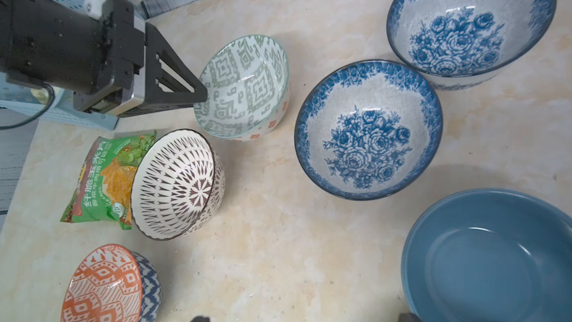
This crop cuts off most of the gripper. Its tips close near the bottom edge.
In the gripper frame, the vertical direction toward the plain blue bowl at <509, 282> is down.
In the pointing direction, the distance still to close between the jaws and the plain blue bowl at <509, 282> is 68 mm.
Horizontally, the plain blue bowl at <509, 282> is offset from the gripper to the right.
